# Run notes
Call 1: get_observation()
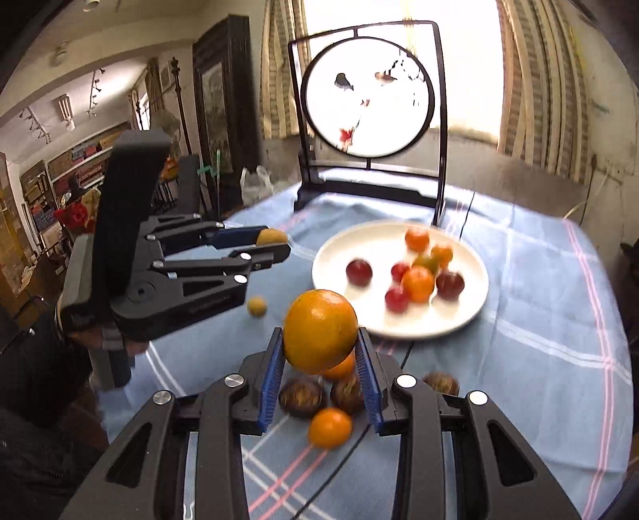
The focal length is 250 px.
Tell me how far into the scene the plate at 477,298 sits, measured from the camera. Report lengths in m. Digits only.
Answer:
0.272
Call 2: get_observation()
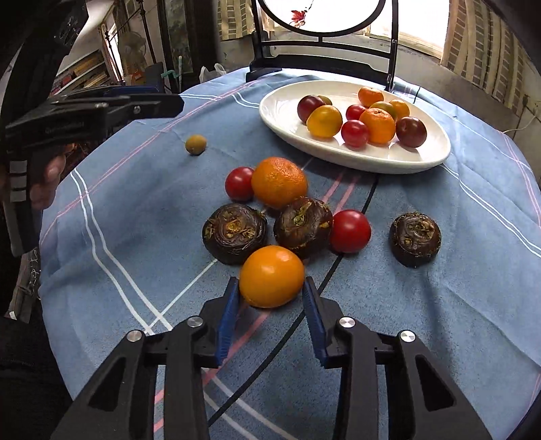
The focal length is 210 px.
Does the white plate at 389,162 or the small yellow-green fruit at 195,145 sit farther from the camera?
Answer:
small yellow-green fruit
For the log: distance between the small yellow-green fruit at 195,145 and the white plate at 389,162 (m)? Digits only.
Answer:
0.207
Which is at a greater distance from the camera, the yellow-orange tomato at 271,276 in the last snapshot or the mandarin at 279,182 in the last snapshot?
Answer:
mandarin
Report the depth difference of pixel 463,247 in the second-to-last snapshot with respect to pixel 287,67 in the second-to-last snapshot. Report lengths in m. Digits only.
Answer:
-0.620
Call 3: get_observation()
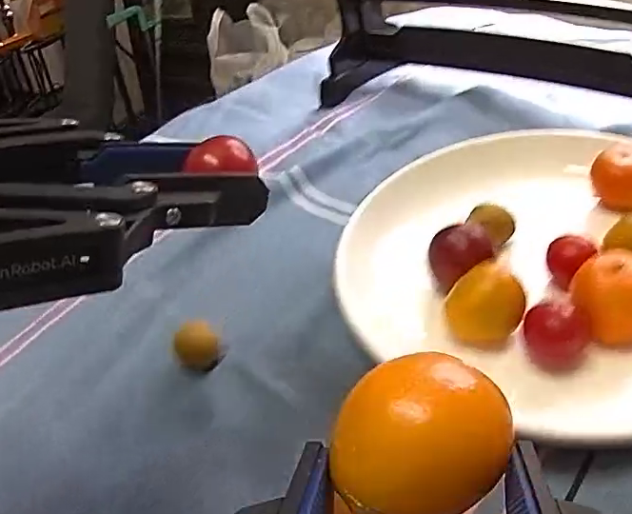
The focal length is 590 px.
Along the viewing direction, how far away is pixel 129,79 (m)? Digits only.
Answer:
2.169
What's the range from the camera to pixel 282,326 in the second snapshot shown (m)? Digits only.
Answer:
0.116
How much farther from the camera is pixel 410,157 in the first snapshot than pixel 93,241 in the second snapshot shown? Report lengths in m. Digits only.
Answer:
0.909
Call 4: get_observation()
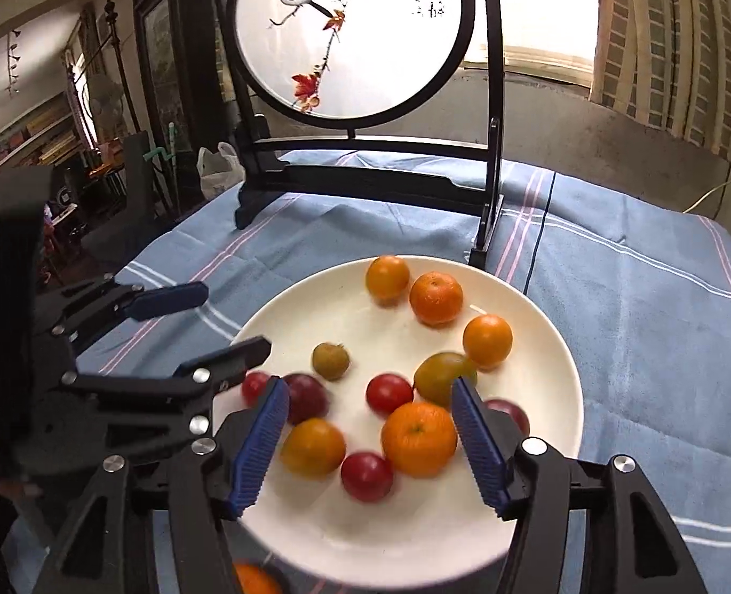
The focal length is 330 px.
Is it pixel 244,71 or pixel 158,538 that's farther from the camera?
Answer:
pixel 244,71
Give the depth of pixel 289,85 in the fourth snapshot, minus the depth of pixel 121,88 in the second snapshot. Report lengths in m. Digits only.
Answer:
0.211
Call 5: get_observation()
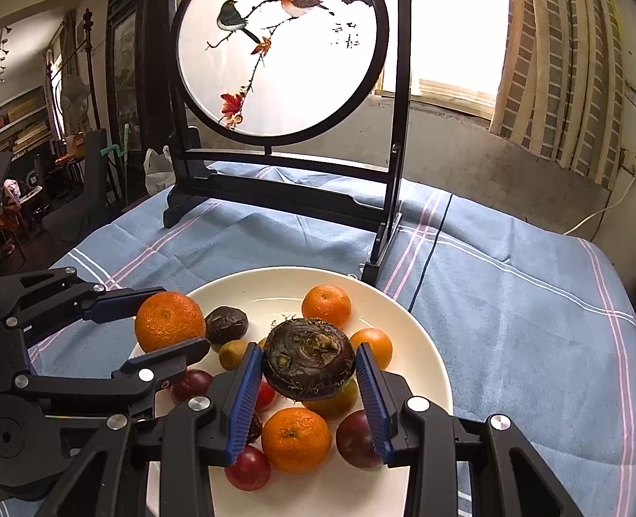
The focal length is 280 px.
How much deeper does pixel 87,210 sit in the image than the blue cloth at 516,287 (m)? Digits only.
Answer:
1.090
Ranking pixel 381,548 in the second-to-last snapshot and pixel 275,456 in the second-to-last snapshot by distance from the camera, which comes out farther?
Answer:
pixel 275,456 in the second-to-last snapshot
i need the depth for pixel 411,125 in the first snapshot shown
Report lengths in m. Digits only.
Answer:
0.414
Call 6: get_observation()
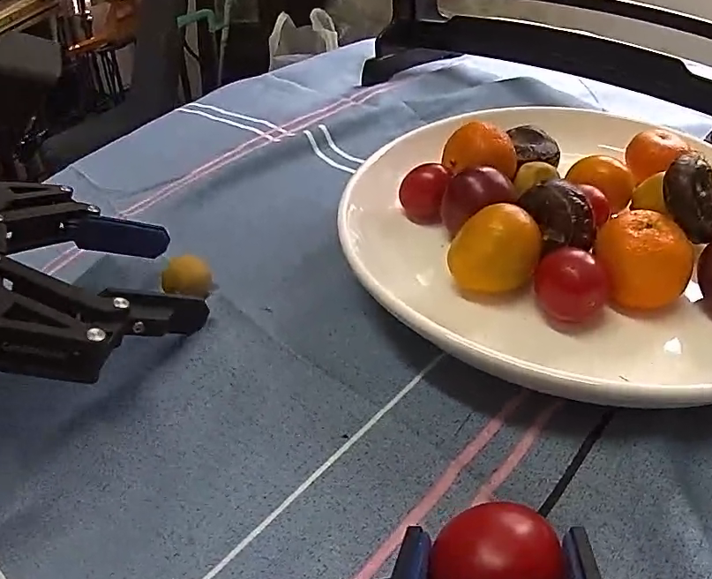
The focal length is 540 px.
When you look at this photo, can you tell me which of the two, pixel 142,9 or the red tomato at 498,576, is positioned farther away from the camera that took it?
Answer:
pixel 142,9
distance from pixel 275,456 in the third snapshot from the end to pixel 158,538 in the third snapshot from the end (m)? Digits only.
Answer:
0.120
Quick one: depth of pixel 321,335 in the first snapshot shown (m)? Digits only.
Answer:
0.103
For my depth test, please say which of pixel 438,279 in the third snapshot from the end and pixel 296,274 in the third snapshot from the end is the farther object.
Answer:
pixel 296,274 in the third snapshot from the end
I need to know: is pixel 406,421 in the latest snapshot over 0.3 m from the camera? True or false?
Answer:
false
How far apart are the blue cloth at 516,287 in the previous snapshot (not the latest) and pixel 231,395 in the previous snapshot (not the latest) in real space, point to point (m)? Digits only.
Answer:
0.367
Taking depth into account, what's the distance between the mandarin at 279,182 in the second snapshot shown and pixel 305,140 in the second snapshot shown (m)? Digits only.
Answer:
0.053
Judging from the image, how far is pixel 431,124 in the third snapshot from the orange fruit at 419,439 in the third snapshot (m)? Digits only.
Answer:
0.428
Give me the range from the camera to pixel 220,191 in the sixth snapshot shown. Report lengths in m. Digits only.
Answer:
0.357
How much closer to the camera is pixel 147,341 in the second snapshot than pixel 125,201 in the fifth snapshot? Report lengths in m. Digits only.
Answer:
1.429
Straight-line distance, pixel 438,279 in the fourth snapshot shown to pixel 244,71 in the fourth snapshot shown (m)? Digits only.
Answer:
0.356
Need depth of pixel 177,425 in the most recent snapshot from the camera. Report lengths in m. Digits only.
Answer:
0.209
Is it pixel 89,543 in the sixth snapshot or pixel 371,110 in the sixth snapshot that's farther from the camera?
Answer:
pixel 371,110 in the sixth snapshot
